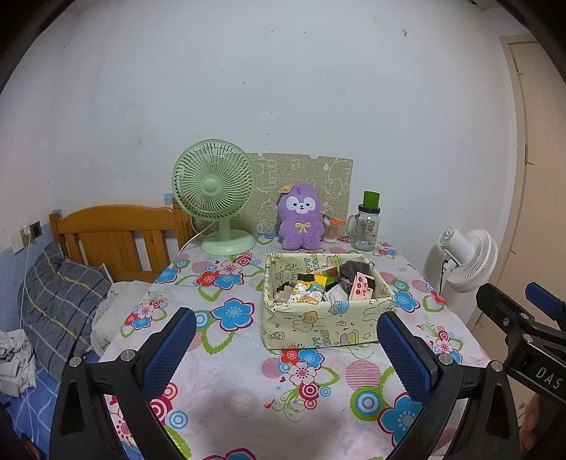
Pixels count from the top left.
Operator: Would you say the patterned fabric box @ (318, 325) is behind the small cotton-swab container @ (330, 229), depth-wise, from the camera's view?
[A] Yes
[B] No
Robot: B
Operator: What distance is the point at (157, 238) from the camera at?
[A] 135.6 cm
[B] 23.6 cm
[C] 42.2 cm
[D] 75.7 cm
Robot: D
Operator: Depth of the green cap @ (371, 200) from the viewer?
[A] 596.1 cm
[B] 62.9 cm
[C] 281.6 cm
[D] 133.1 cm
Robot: B
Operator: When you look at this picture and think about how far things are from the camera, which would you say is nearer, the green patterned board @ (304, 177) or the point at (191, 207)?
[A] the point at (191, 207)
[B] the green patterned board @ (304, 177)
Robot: A
